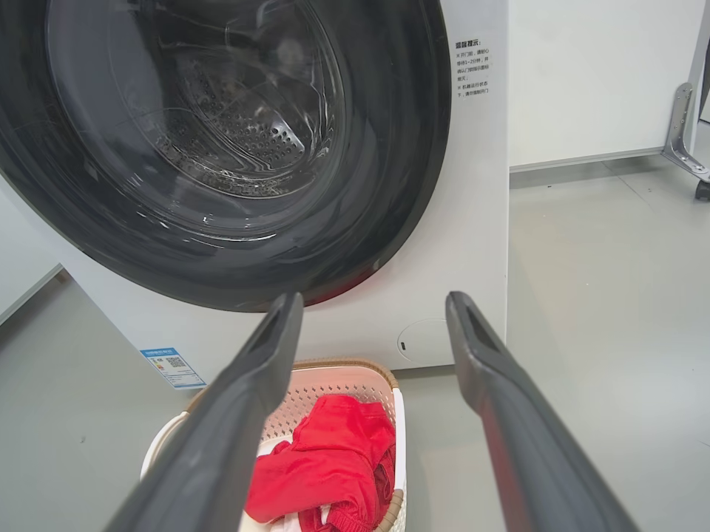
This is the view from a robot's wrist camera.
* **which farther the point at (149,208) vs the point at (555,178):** point at (555,178)
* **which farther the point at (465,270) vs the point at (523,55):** point at (523,55)
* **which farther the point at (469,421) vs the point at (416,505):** point at (469,421)
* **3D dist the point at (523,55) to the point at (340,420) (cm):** 94.0
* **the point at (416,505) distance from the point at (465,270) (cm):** 31.5
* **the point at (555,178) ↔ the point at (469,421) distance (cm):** 86.1
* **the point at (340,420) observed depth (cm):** 46.3
